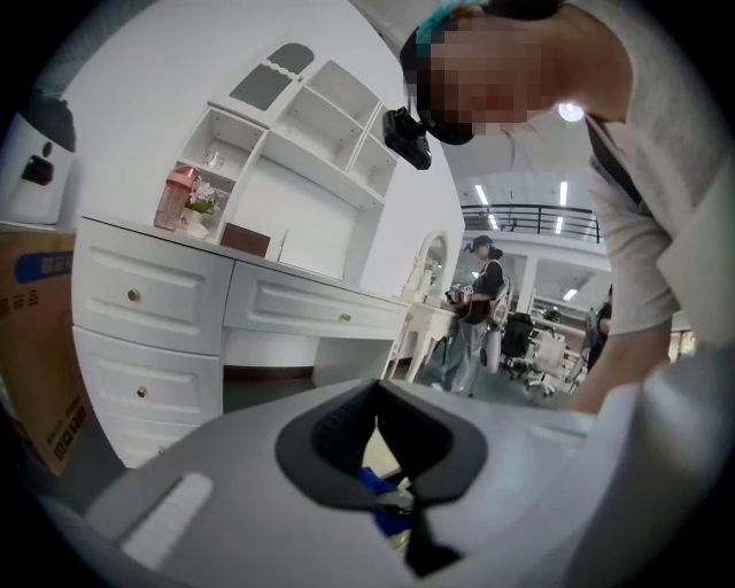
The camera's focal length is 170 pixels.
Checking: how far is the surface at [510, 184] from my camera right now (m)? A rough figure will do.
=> 3.9 meters.
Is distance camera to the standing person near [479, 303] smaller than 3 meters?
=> Yes.
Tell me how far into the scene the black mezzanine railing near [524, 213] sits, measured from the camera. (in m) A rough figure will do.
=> 3.2 meters.
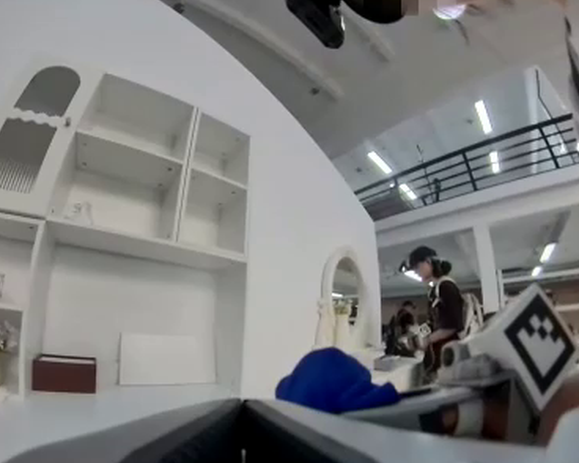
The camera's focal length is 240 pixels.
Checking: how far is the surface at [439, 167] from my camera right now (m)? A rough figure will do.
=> 4.3 meters.
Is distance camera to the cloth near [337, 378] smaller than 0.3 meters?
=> Yes.
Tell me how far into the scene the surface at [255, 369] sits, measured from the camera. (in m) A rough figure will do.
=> 1.0 meters.
